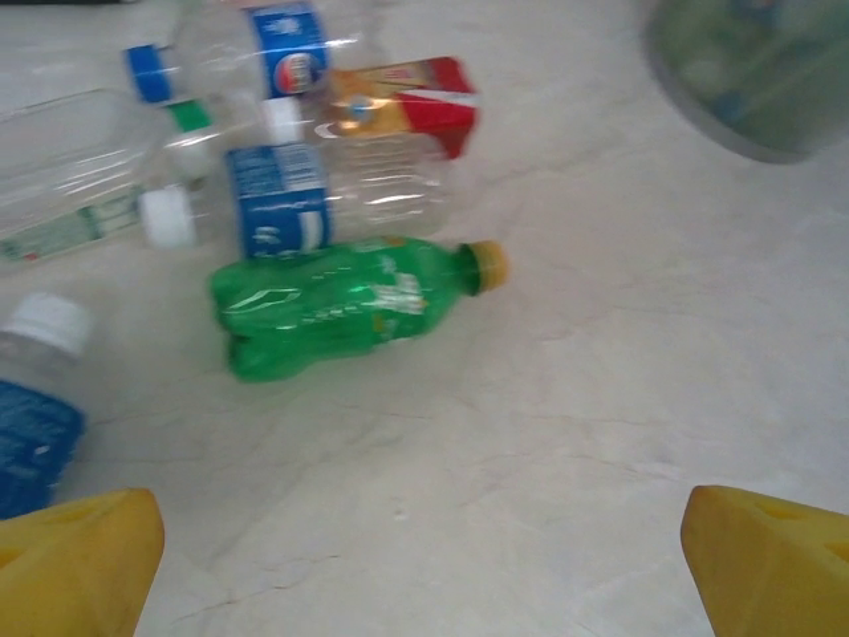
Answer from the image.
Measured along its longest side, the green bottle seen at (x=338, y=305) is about 15.6 cm.
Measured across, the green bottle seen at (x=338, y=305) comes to 5.2 cm.
